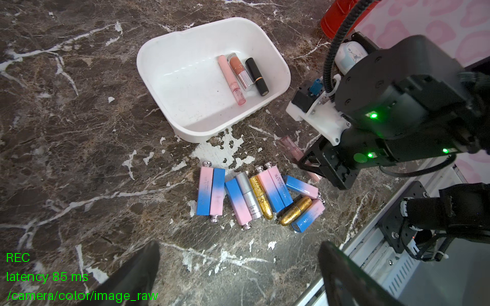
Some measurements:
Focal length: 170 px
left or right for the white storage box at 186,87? Confirmed: left.
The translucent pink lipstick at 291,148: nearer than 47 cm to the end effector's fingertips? Yes.
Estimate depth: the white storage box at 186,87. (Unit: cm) It's about 32.2 cm away.
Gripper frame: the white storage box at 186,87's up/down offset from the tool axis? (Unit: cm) Shift 4.5 cm up to line up.
